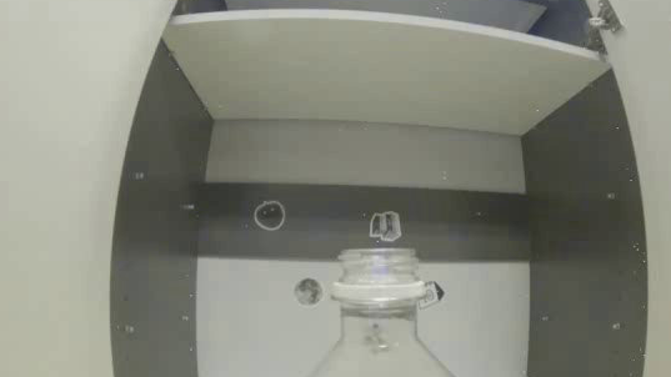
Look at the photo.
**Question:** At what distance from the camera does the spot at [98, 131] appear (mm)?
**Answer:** Looks like 263 millimeters.

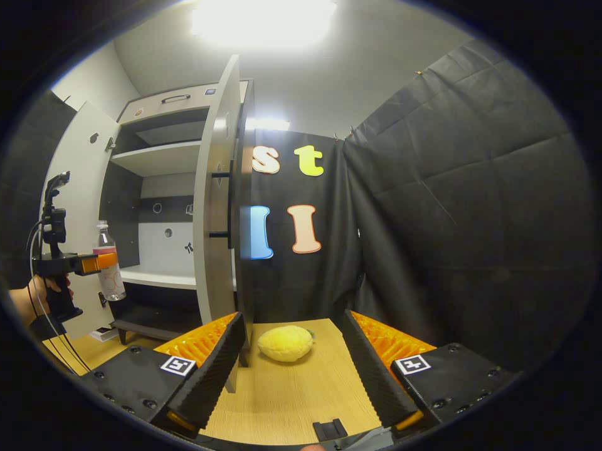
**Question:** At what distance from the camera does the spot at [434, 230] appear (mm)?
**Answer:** Looks like 635 millimeters.

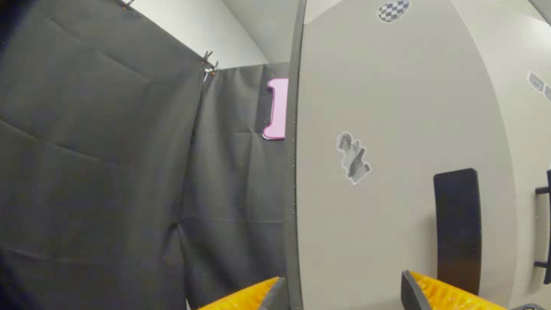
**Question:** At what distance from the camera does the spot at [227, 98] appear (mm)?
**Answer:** Looks like 1120 millimeters.

